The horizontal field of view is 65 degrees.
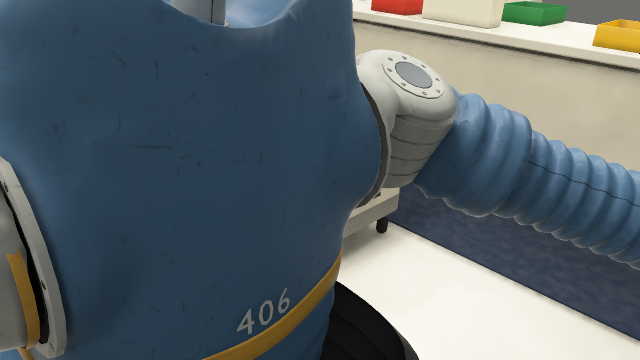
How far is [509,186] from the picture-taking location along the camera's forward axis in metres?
0.539

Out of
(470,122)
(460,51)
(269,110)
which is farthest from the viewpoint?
(460,51)

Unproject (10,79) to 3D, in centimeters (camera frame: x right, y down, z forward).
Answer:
(-16.0, -5.2, 25.9)

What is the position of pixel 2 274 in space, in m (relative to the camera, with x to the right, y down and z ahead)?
(-0.169, 0.050, 0.267)

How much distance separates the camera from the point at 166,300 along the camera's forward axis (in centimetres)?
35.4

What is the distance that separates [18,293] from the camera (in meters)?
0.280

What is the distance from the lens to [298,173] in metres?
0.404

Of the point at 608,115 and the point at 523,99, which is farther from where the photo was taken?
the point at 523,99

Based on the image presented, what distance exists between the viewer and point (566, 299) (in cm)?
196.4

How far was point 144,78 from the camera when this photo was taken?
29.1cm

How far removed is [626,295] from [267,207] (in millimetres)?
2105

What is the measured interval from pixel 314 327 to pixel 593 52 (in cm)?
210.4

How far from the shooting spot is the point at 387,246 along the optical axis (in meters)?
2.279

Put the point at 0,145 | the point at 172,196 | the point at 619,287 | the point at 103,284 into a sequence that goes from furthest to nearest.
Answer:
the point at 619,287
the point at 172,196
the point at 103,284
the point at 0,145

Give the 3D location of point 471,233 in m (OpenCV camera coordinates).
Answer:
(0.720, 0.254, 2.382)

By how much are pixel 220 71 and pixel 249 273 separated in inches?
6.28

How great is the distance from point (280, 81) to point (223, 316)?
0.185 m

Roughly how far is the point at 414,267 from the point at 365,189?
1.742m

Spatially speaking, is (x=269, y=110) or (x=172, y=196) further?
(x=269, y=110)

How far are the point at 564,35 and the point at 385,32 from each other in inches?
36.78

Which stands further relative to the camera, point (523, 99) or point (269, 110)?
point (523, 99)

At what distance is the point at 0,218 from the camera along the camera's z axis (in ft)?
0.860

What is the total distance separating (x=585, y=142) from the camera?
7.478 ft
